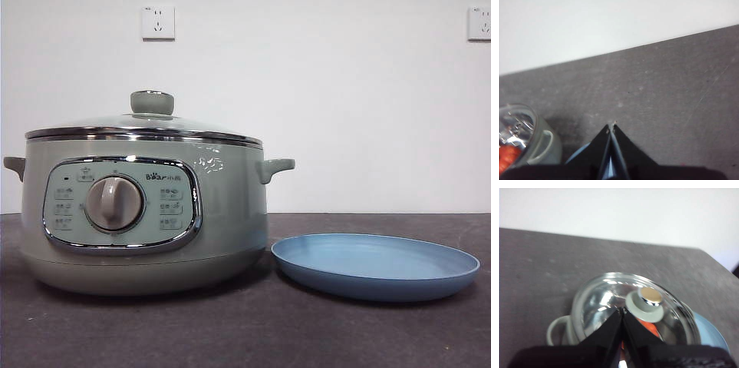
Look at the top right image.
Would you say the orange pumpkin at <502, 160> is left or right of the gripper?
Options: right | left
left
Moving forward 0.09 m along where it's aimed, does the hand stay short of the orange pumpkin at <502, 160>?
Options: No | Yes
Yes
